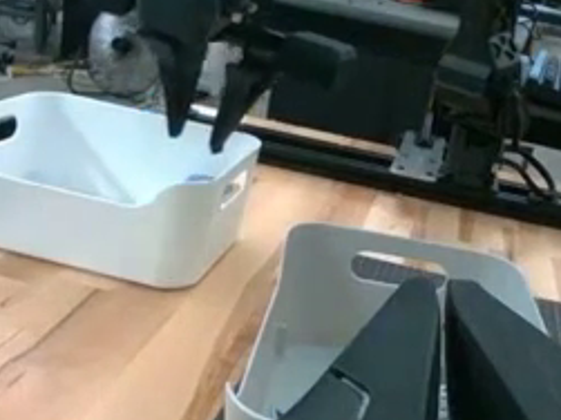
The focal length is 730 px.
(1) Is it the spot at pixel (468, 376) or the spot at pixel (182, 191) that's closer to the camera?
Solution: spot at pixel (468, 376)
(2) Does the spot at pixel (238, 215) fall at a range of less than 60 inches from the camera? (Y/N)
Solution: Y.
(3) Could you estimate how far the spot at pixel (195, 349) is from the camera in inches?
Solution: 21.4
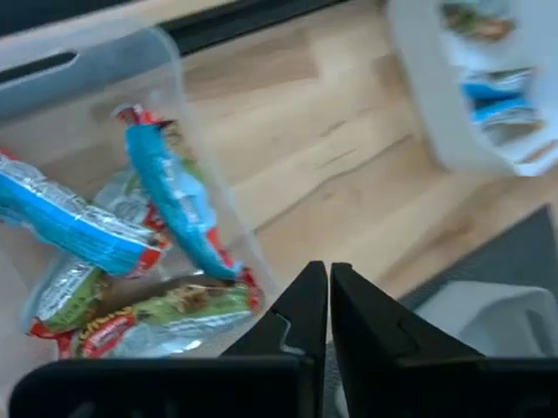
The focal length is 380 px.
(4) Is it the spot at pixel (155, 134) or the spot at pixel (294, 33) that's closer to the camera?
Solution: spot at pixel (155, 134)
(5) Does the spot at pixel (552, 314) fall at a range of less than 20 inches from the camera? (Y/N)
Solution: Y.
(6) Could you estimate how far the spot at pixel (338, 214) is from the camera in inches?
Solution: 12.5
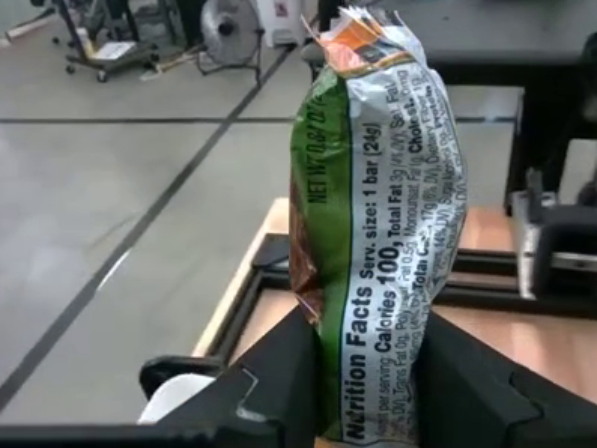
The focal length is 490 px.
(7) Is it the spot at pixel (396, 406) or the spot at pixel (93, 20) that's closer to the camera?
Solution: spot at pixel (396, 406)
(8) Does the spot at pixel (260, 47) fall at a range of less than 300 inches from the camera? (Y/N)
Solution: Y.
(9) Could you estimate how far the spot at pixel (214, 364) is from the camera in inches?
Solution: 17.8
